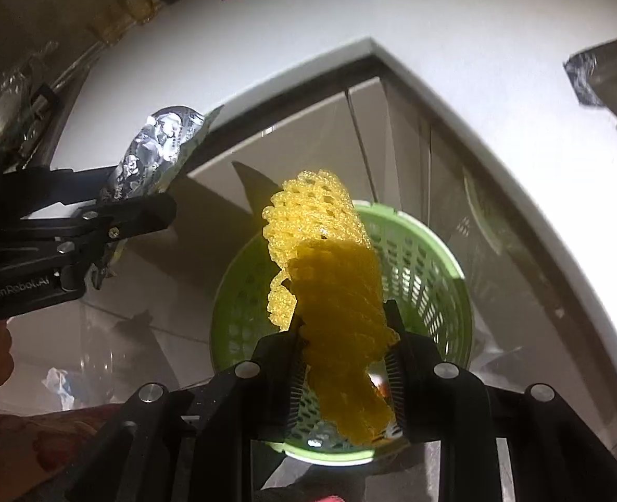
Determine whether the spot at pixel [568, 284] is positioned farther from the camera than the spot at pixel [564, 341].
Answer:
no
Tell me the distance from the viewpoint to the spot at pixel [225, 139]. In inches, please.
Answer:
~10.8 in
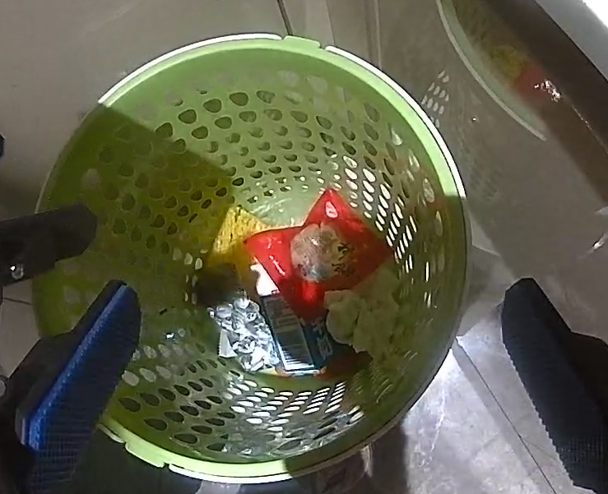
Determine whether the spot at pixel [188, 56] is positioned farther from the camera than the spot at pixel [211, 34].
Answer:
no
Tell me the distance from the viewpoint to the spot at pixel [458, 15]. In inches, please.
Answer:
~8.1 in
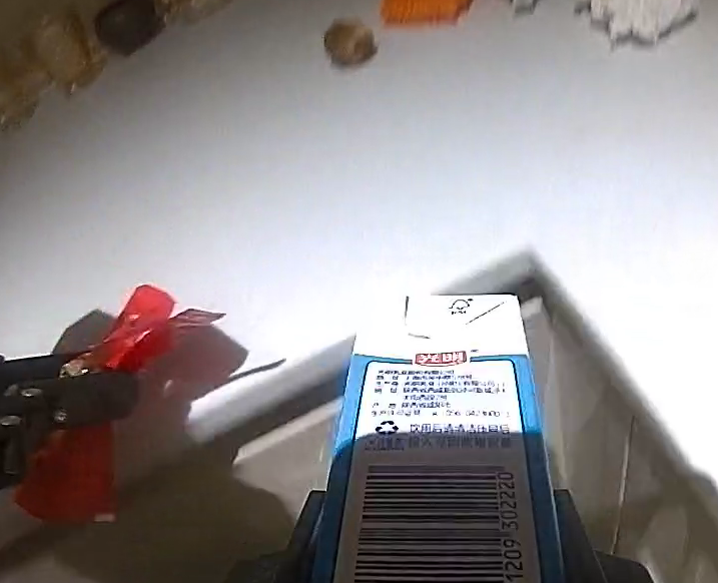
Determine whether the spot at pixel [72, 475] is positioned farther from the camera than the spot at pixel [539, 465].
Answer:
yes
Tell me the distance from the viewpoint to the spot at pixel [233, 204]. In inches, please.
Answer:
~14.2 in
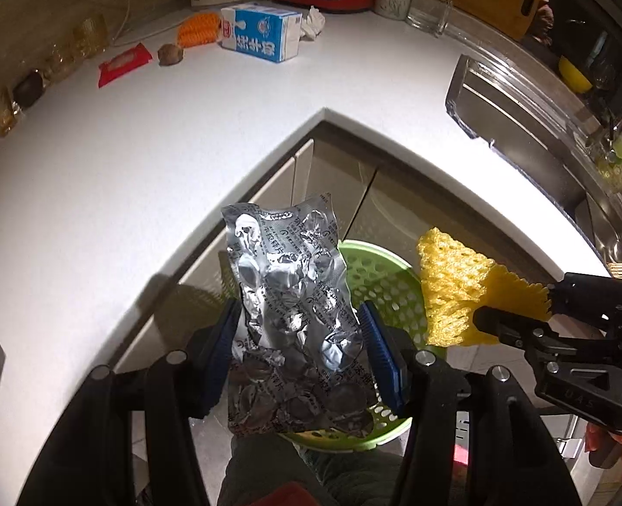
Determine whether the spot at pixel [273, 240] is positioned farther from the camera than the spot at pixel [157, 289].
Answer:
no
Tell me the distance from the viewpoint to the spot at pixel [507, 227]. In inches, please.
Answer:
~8.4 in
